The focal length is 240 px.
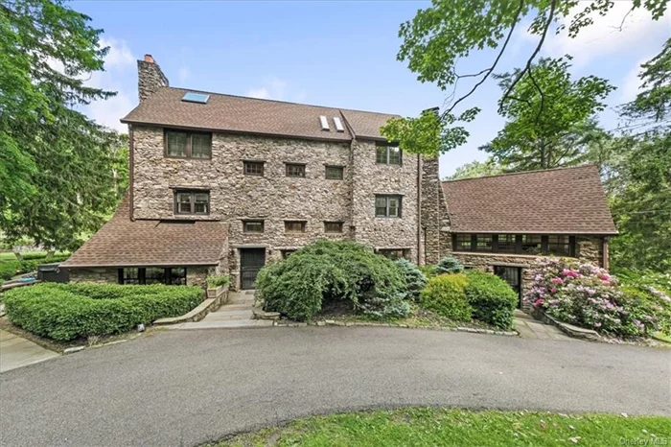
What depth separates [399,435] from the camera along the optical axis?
3109 millimetres

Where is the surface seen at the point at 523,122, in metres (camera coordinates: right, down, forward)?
(4.32, -2.32, 5.51)

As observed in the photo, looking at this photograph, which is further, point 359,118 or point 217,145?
point 359,118

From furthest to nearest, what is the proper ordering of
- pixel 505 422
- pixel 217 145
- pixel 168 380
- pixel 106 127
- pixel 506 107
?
1. pixel 106 127
2. pixel 217 145
3. pixel 506 107
4. pixel 168 380
5. pixel 505 422

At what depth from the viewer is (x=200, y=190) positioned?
39.0 feet

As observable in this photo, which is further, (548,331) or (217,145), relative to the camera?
(217,145)

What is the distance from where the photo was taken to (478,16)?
4.89 m

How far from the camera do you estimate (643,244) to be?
1394 centimetres

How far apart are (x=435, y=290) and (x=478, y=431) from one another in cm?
538

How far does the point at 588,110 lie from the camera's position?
16.2 ft

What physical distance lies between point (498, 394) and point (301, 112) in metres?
15.9

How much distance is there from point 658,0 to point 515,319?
29.6 feet

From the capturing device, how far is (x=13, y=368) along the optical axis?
191 inches

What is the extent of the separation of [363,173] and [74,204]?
16.5m

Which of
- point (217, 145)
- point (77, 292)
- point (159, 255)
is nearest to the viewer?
point (77, 292)

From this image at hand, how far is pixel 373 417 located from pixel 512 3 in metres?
7.41

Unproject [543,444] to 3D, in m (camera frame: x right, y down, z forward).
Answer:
(2.59, 2.76, 3.00)

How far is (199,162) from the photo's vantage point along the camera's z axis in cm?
1184

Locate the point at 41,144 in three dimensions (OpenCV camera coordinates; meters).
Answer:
(-14.59, -3.93, 11.93)

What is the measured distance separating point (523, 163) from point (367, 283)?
2209 cm

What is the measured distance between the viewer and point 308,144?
13.2 meters

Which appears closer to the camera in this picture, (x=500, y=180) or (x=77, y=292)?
(x=77, y=292)

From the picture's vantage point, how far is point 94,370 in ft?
15.5
